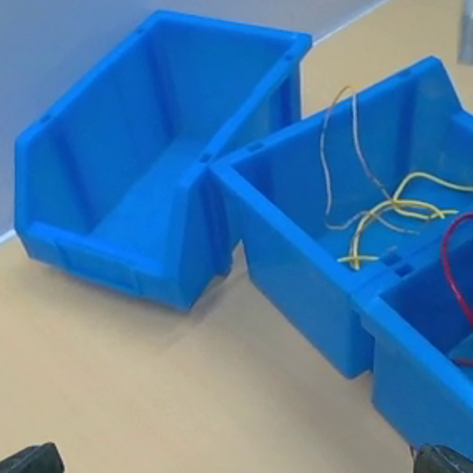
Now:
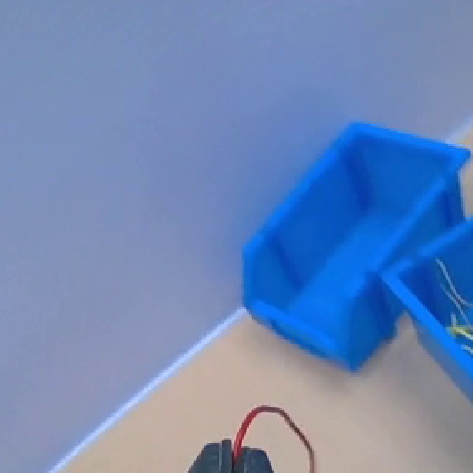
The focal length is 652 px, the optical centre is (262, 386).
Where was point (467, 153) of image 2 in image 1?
[308, 41]
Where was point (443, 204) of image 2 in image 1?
[282, 104]
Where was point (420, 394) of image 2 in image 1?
[253, 342]
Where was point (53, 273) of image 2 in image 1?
out of view
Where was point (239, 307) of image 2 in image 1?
[6, 236]
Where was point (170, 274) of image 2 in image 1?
out of view
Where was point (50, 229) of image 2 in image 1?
out of view
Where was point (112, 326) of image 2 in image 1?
out of view
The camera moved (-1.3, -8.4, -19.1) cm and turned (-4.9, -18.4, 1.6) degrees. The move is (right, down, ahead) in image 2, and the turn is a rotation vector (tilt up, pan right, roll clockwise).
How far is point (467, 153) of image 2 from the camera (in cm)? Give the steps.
Match in image 1: (308, 41)
Lens distortion: small
With the camera's turn undone = (308, 41) rotated by (4.9, 18.4, -1.6) degrees = (528, -70)
Shift in y = -70 − 153 = -223 px
Pixels from centre = -70 − 386 = -456 px
Depth = (focal length × move down − pixels from centre × move ahead) / shift = (652 × (-8.4) − (-456) × (-19.1)) / (-223) = (-5476.8 − 8709.6) / (-223) = -14186.4 / (-223) = 63.6 cm
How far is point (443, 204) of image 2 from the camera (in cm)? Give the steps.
Match in image 1: (282, 104)
Lens distortion: small
With the camera's turn undone = (282, 104) rotated by (4.9, 18.4, -1.6) degrees = (497, 10)
Shift in y = 10 − 204 = -194 px
Pixels from centre = 10 − 386 = -376 px
Depth = (focal length × move down − pixels from centre × move ahead) / shift = (652 × (-8.4) − (-376) × (-19.1)) / (-194) = (-5476.8 − 7181.6) / (-194) = -12658.4 / (-194) = 65.2 cm
